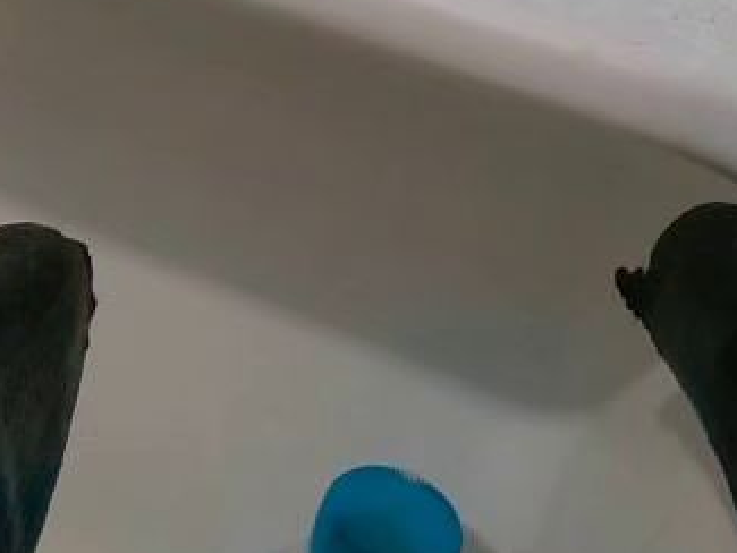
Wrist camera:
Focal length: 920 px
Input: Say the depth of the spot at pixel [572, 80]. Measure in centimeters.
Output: 9.3 cm
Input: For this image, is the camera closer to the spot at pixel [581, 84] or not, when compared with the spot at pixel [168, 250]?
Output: yes
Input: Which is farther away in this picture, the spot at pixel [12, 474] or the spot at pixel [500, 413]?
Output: the spot at pixel [500, 413]
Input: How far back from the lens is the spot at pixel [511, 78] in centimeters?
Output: 9.3 cm
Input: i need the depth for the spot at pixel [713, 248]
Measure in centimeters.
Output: 9.1 cm
